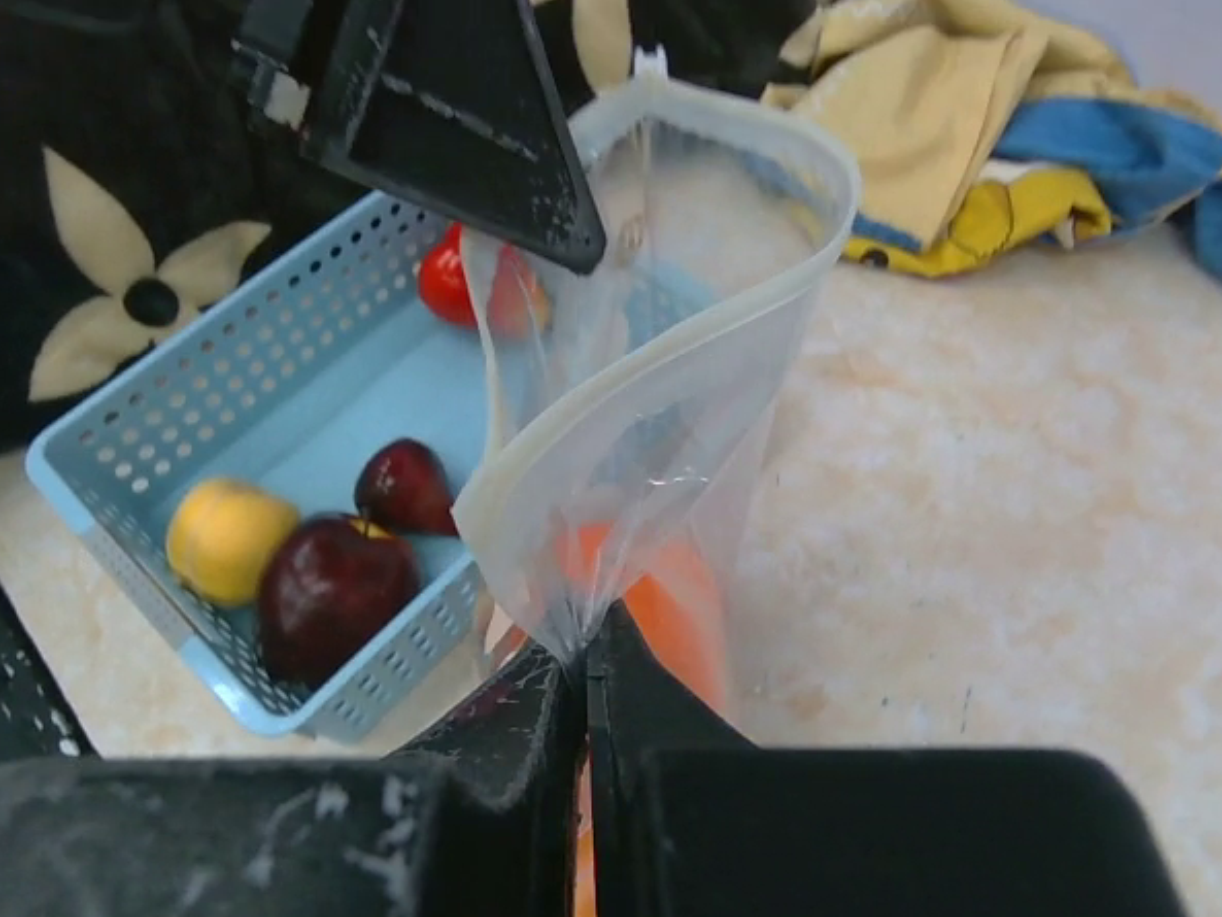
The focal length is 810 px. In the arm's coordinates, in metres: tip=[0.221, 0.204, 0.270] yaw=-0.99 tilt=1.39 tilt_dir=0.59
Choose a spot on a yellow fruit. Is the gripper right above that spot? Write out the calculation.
Yellow fruit: at (227, 528)
Where the gripper would land: (612, 814)
Offset right in the picture ≈ -0.184 m
Offset up in the picture ≈ 0.121 m
Picture right, in the arm's axes = (cos(yaw), sin(yaw)) = (cos(-0.99), sin(-0.99)) = (0.549, -0.836)
Picture up, in the arm's axes = (-sin(yaw), cos(yaw)) = (0.836, 0.549)
Move = offset right × picture right + offset up × picture up = -0.184 × (0.549, -0.836) + 0.121 × (0.836, 0.549) = (0.000, 0.220) m
New position = tip + move = (0.221, 0.204) + (0.000, 0.220) = (0.221, 0.424) m
Distance to move = √(0.000² + 0.220²) = 0.220 m
Lined up (within 0.02 m)? 0.220 ≥ 0.02, so no
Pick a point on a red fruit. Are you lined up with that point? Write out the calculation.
Red fruit: at (400, 495)
Where the gripper would land: (612, 814)
Offset right in the picture ≈ -0.106 m
Offset up in the picture ≈ 0.145 m
Picture right, in the arm's axes = (cos(yaw), sin(yaw)) = (cos(-0.99), sin(-0.99)) = (0.549, -0.836)
Picture up, in the arm's axes = (-sin(yaw), cos(yaw)) = (0.836, 0.549)
Move = offset right × picture right + offset up × picture up = -0.106 × (0.549, -0.836) + 0.145 × (0.836, 0.549) = (0.063, 0.168) m
New position = tip + move = (0.221, 0.204) + (0.063, 0.168) = (0.284, 0.372) m
Distance to move = √(0.063² + 0.168²) = 0.179 m
Lined up (within 0.02 m)? 0.179 ≥ 0.02, so no
